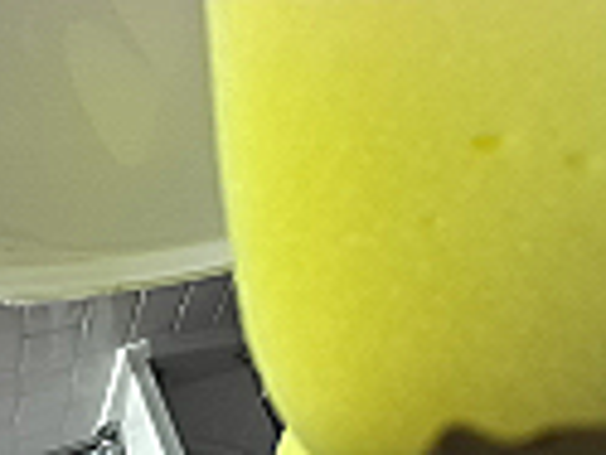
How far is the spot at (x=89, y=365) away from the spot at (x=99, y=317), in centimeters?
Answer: around 13.0 centimeters
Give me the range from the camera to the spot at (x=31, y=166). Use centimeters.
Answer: around 20.0 centimeters
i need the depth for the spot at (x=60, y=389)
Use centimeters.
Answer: around 76.0 centimeters
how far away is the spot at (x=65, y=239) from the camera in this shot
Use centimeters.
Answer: around 21.8 centimeters
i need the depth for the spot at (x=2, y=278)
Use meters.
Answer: around 0.204 meters
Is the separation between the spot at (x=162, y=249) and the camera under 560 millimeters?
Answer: yes
